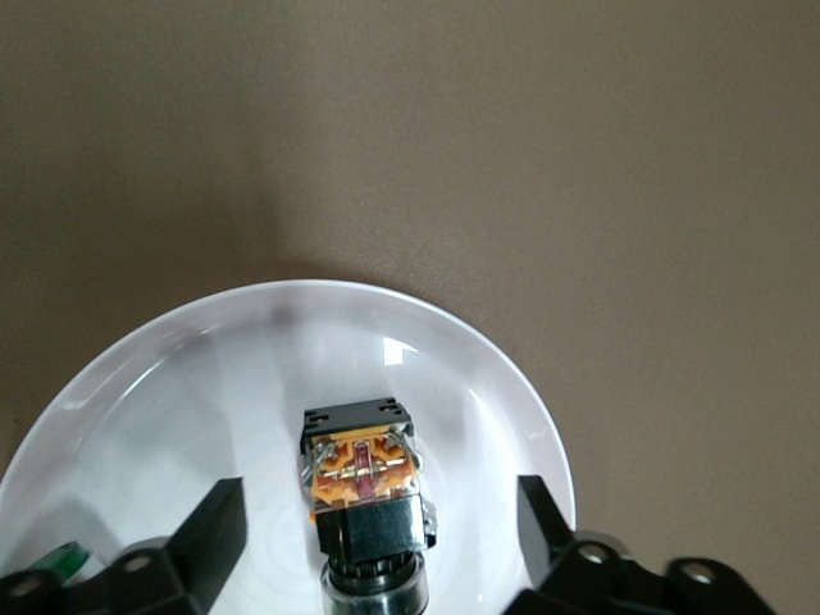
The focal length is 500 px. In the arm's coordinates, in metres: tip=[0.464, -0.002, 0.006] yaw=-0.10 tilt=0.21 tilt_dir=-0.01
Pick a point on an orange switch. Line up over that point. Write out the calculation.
Orange switch: at (361, 470)
Where the gripper would land: (380, 489)
Gap right in the image ≈ -0.007 m
Gap up in the image ≈ 0.013 m
Image right, in the arm's axes = (cos(yaw), sin(yaw)) = (cos(-0.10), sin(-0.10)) = (0.995, -0.100)
Image up, in the arm's axes = (-sin(yaw), cos(yaw)) = (0.100, 0.995)
Move = gap right · image right + gap up · image up = -0.007 · (0.995, -0.100) + 0.013 · (0.100, 0.995) = (-0.006, 0.014) m
Goal = tip + move = (0.464, -0.002) + (-0.006, 0.014) = (0.458, 0.012) m
Distance to move = √((-0.006)² + 0.014²) = 0.015 m
Lined up to begin with (within 0.02 m)? 0.015 < 0.02, so yes
